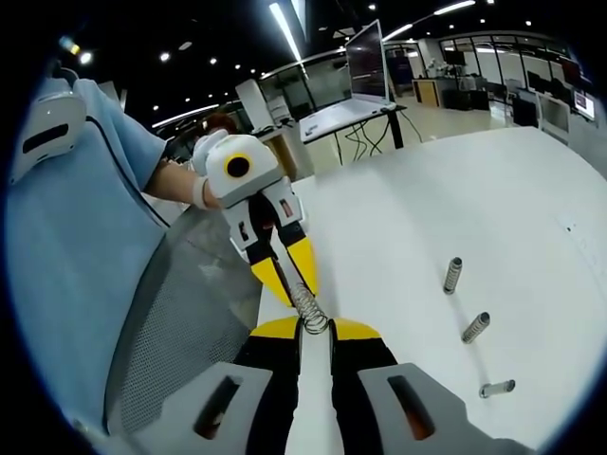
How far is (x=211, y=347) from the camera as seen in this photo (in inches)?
8.96

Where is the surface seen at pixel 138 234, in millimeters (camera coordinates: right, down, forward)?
(-232, 4, 196)

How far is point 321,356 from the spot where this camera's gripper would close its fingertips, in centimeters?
11.7

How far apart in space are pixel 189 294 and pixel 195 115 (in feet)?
20.422

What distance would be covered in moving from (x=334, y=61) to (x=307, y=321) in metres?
6.237

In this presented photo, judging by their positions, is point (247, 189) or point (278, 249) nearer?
point (247, 189)

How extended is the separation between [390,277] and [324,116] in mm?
543

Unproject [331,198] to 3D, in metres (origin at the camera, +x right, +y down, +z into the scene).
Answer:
(0.045, -0.075, 0.453)

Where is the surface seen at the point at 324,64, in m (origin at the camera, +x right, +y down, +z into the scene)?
(0.359, -4.633, 4.168)

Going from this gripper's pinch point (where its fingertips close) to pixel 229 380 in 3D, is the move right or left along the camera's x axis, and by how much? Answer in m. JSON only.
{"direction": "left", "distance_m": 0.032}

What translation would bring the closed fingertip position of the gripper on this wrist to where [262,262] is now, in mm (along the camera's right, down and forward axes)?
(-46, -36, 41)

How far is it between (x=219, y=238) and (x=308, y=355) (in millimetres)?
253

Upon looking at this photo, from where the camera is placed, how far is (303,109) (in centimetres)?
507.3

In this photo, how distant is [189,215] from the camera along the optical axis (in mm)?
312

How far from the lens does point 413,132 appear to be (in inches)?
100.55

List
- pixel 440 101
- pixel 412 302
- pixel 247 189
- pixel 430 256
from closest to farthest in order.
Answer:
pixel 247 189, pixel 412 302, pixel 430 256, pixel 440 101

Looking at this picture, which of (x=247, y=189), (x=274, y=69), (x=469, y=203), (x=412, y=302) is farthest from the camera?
(x=274, y=69)

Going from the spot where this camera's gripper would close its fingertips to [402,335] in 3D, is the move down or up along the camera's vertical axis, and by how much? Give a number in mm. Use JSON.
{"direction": "down", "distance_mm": 55}

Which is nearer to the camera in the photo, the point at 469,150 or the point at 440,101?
the point at 469,150

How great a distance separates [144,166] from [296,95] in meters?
5.920

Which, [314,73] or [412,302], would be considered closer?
[412,302]

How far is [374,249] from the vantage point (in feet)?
0.980

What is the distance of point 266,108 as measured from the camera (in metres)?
4.771

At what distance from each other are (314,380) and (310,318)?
0.130 meters

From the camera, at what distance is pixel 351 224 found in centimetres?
36.3

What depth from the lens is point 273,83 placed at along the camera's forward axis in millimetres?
4538

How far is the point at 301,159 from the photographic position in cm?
250.4
